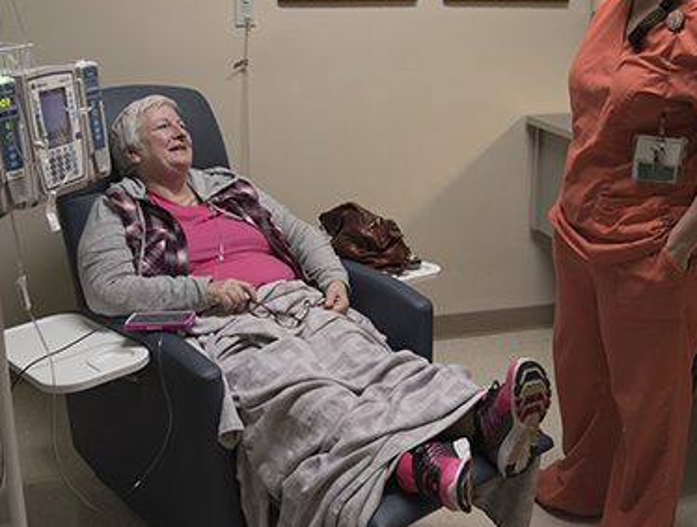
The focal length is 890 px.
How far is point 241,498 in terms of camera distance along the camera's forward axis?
191 centimetres

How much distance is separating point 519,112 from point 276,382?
1.76 meters

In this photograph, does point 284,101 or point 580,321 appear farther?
point 284,101

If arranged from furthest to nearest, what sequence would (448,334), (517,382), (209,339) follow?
(448,334), (209,339), (517,382)

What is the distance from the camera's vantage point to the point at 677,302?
74.2 inches

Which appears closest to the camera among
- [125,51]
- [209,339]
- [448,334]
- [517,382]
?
[517,382]

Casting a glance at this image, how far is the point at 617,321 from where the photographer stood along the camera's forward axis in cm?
196

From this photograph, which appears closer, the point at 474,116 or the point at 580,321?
the point at 580,321

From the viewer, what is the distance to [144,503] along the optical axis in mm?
2193

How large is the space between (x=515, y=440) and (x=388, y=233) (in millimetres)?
955

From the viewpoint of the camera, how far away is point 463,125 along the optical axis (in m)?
3.19

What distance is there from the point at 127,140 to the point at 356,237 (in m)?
0.70

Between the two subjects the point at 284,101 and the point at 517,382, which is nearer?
the point at 517,382

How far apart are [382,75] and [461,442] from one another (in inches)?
64.7

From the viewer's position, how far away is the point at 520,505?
191 cm

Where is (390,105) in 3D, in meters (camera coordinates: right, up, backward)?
(0.15, 0.56, -3.09)

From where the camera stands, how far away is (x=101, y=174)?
5.78 feet

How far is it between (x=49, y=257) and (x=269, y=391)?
4.57 feet

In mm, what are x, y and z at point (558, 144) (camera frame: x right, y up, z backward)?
(750, 427, -3168)

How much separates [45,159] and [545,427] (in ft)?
5.95

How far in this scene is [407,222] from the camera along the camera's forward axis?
10.7ft

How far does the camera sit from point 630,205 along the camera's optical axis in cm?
189

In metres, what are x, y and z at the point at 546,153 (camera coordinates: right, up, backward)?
(0.73, 0.40, -3.24)
